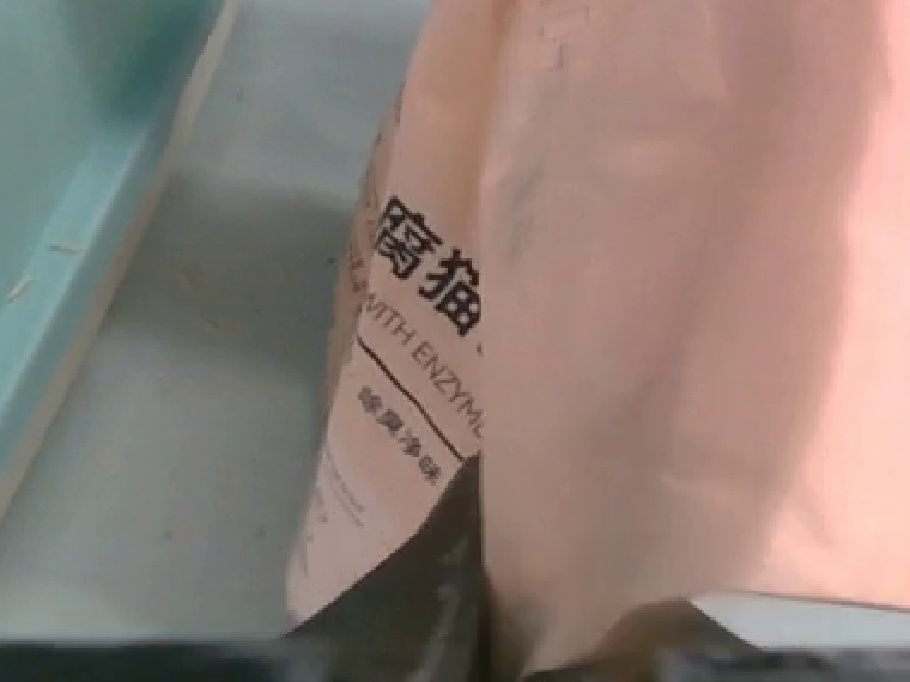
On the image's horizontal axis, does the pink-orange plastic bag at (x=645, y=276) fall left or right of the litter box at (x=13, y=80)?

right

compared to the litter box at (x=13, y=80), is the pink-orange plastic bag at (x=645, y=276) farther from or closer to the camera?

closer

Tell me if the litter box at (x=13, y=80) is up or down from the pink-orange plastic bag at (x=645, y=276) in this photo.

up

